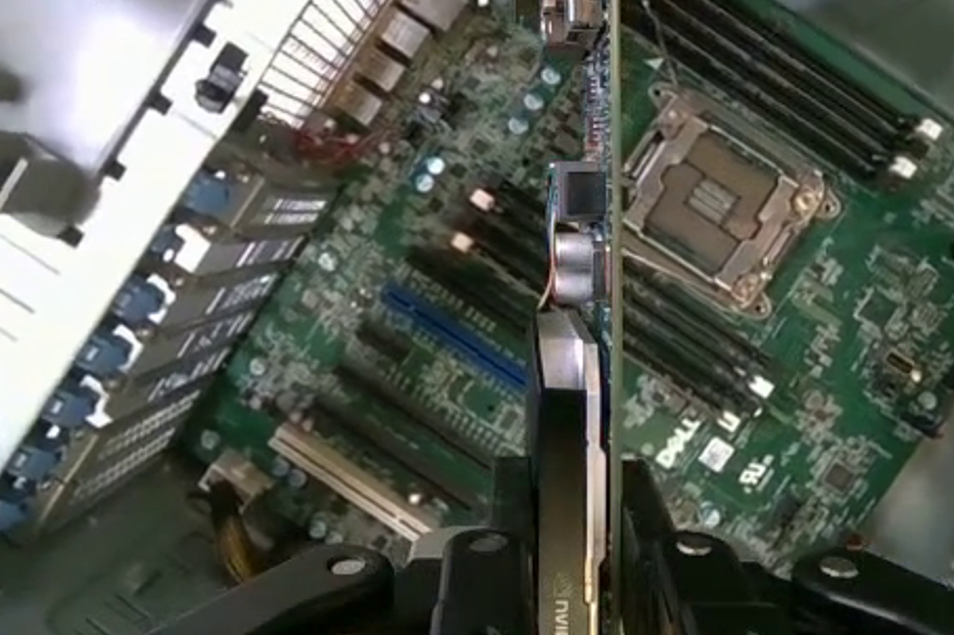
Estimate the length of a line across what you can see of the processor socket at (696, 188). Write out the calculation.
Physical size: about 8.3 cm
Edge pixels: (635, 153), (794, 246)
Size in the image = sqrt((794 - 635)^2 + (246 - 153)^2) = 184 px
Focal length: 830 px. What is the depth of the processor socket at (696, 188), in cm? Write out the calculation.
Depth = focal length * physical size / size in the image = 830 * 8.3 / 184 = 37.4 cm
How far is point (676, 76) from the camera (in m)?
0.37
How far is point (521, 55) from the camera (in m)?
0.37
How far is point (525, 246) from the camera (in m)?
0.37
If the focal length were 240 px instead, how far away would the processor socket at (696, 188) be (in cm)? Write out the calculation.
Depth = focal length * physical size / size in the image = 240 * 8.3 / 184 = 10.8 cm
